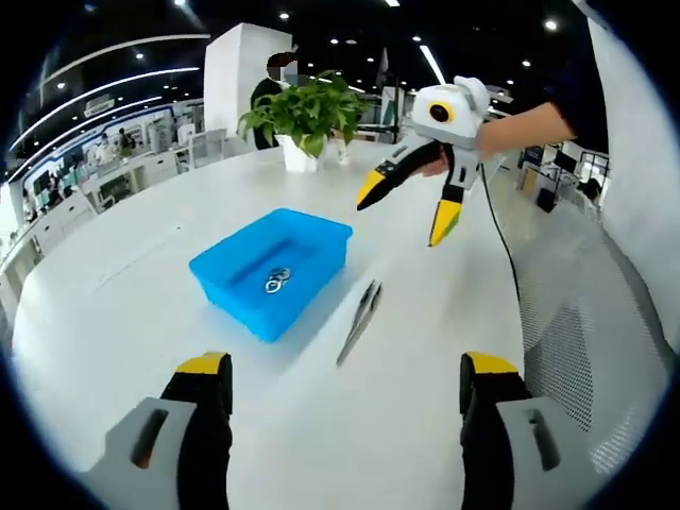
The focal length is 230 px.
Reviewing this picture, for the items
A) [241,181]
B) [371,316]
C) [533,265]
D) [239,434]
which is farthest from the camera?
[241,181]

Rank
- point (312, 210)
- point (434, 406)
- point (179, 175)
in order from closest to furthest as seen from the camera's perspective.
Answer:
point (434, 406), point (312, 210), point (179, 175)

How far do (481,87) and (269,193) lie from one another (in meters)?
0.49

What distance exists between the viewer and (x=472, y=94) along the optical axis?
163 mm

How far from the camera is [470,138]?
188 millimetres

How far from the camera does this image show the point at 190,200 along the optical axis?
0.49 m

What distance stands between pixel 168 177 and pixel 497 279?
279.0 cm

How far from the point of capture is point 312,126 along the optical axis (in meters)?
0.56

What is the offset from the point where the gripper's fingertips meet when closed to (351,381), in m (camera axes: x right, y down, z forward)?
(0.002, 0.047, 0.051)

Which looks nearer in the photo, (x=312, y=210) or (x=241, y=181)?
(x=312, y=210)

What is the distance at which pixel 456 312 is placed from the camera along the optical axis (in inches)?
9.19

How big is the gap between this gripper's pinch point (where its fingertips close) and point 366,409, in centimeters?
7.0

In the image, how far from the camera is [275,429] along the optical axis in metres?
0.13

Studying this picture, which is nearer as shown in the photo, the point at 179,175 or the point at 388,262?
the point at 388,262

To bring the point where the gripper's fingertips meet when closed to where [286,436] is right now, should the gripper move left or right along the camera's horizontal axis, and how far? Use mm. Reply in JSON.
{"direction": "left", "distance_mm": 47}

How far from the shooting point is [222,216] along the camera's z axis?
0.41 meters

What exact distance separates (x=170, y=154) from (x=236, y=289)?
2569mm

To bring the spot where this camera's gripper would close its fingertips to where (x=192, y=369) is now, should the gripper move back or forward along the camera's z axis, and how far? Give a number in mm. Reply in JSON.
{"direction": "back", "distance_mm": 40}

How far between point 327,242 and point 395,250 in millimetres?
107

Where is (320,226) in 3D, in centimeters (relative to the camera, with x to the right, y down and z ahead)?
(-3.2, -3.9, 29.6)

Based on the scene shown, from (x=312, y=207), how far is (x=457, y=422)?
16.89 inches

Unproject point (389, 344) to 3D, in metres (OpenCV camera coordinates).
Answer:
(0.043, 0.085, 0.200)

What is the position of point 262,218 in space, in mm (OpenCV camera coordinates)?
(-110, -51, 287)

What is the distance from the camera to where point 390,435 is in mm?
127

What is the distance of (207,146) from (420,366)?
2.73m

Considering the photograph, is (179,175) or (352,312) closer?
(352,312)

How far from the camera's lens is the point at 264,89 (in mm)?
1152
